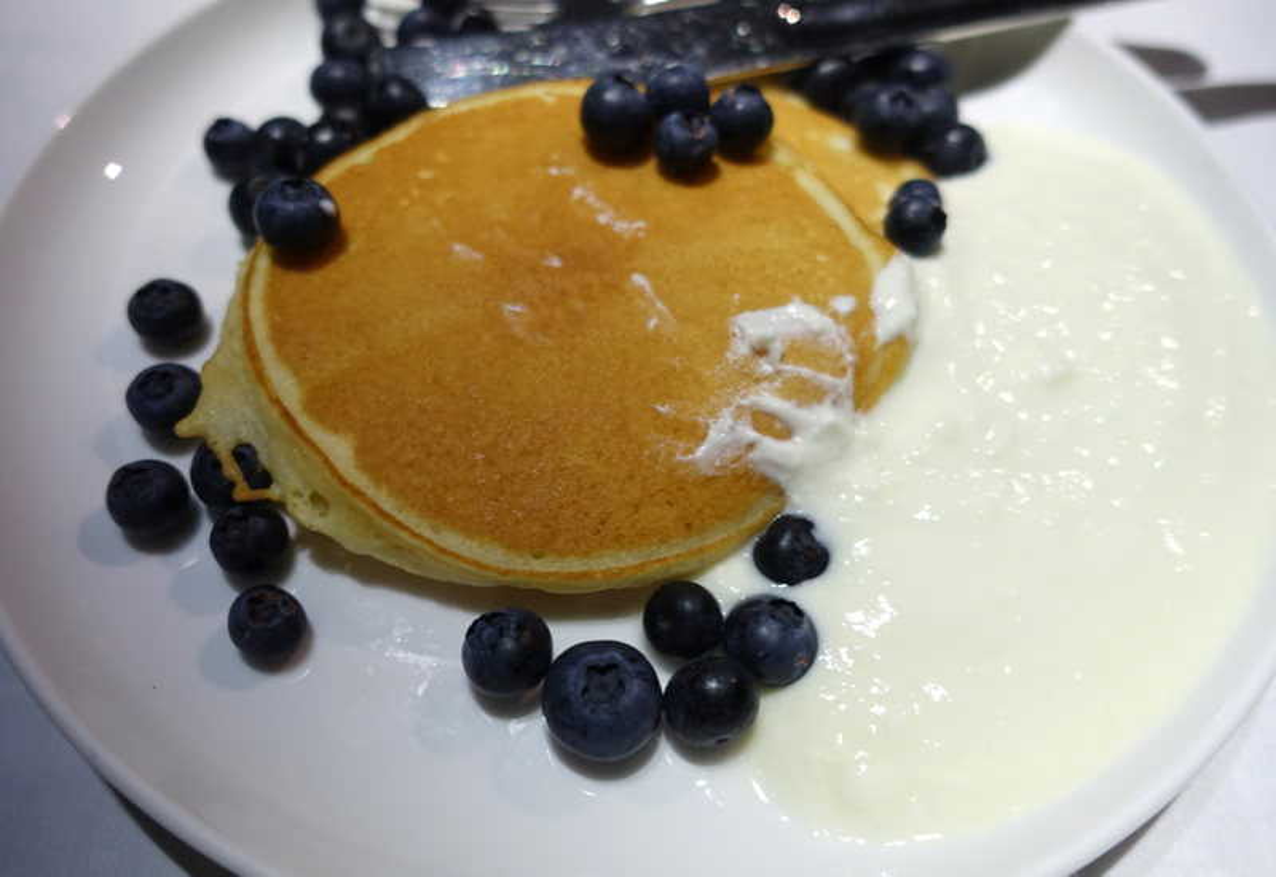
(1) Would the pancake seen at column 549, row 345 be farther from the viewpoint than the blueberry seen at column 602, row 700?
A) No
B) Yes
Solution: B
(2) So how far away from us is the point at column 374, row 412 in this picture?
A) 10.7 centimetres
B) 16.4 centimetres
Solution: B
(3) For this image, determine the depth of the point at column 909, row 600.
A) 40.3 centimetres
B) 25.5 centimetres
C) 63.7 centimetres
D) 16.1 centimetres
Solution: D
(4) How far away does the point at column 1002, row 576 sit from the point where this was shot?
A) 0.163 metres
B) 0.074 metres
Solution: A
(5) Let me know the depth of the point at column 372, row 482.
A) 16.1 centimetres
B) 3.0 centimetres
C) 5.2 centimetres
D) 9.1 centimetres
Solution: A
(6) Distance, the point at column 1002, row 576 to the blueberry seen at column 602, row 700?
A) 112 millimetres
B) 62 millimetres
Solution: B
